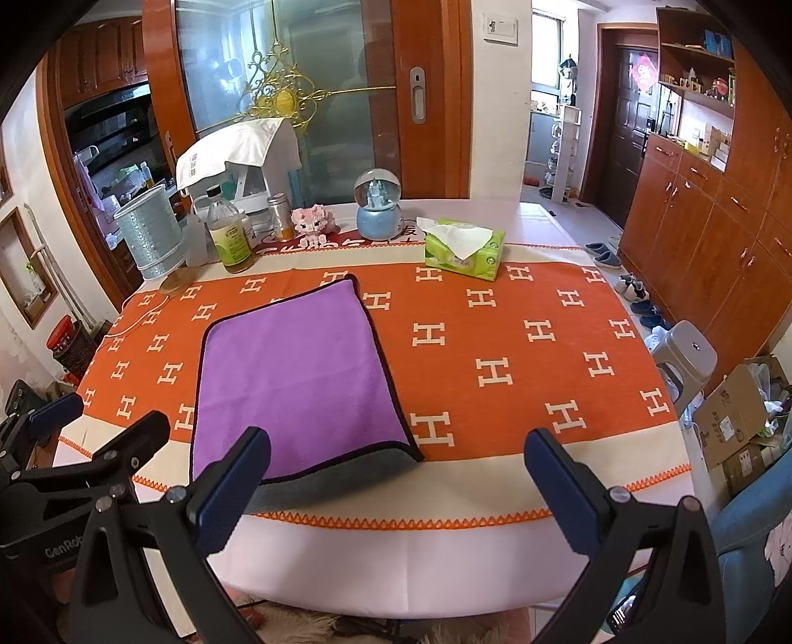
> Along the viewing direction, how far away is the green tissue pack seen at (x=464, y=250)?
Close to 0.478 m.
